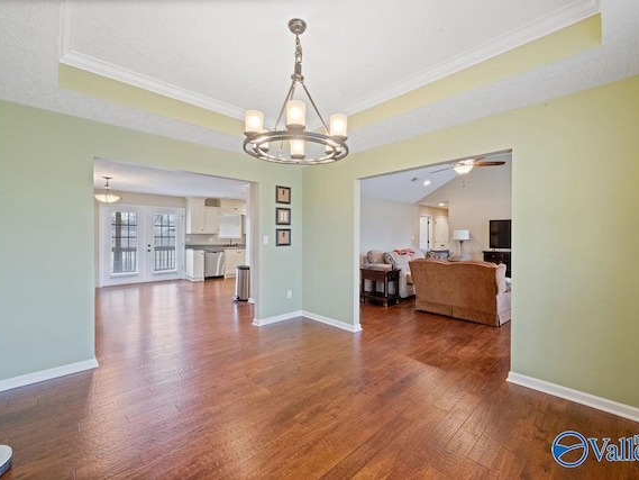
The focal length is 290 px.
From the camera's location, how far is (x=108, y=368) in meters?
2.98

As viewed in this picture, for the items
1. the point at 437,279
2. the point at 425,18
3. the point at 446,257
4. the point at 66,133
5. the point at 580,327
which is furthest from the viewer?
the point at 446,257

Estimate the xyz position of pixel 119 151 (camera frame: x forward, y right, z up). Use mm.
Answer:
(3098, -2074, 923)

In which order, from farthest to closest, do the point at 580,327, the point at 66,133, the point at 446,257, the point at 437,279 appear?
1. the point at 446,257
2. the point at 437,279
3. the point at 66,133
4. the point at 580,327

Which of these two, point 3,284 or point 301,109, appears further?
point 3,284

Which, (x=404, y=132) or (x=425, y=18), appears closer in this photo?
(x=425, y=18)

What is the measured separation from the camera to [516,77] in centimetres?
209

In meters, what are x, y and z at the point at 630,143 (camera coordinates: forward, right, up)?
(2.04, 2.27, 0.70)

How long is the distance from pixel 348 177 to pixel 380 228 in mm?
4636

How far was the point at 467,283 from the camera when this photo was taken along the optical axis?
4.26 metres

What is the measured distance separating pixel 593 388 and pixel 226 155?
441cm

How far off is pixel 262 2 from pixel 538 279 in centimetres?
296

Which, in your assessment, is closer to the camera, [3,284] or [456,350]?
[3,284]

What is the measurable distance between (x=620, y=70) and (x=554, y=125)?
0.48 meters

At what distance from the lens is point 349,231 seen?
4085 mm

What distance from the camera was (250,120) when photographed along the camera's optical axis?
2.20 meters

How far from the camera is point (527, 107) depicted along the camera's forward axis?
8.18ft

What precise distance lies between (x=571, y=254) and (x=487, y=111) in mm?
1429

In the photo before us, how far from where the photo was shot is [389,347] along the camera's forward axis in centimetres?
343

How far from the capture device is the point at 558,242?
2.35 meters

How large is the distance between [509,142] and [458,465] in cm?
257

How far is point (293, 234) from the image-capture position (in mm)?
4705

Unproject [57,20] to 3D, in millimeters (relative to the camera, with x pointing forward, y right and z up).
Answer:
(1786, -1555, 1304)
